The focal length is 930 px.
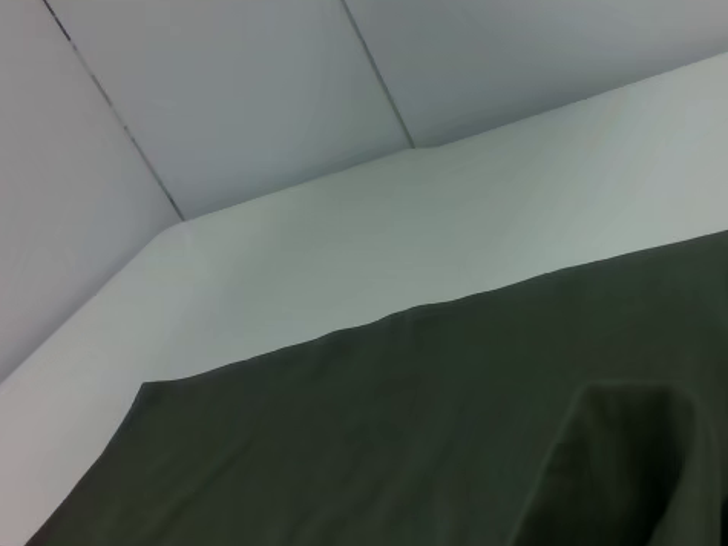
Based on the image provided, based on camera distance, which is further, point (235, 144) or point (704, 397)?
point (235, 144)

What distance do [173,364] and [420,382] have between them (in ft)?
1.01

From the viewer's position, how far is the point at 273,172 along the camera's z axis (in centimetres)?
112.4

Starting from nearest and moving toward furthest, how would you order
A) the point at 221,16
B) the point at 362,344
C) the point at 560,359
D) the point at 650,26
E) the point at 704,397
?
the point at 704,397 → the point at 560,359 → the point at 362,344 → the point at 650,26 → the point at 221,16

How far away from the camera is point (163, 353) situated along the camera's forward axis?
85.3cm

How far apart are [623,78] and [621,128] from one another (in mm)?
116

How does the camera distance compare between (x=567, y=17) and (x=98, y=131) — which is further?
(x=98, y=131)

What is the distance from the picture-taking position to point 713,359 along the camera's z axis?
46.2 centimetres

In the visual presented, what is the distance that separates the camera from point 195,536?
561 millimetres

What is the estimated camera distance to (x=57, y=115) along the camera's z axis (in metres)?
1.11

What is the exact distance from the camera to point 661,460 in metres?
0.35

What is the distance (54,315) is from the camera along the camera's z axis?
1.08m

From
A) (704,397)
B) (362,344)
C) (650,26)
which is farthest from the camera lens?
(650,26)

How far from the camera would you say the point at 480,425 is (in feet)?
1.68

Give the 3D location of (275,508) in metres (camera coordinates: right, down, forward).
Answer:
(-0.052, 0.137, 0.544)

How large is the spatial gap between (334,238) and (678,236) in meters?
0.39

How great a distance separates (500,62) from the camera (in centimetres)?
92.7

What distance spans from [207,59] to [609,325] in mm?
676

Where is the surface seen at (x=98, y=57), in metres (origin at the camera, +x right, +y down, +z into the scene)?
(-0.313, -0.255, 1.122)

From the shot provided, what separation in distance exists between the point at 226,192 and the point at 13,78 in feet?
0.89

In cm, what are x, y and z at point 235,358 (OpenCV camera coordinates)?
(-10.5, 7.0, 76.3)

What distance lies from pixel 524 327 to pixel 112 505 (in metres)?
0.31

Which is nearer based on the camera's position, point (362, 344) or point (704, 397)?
point (704, 397)
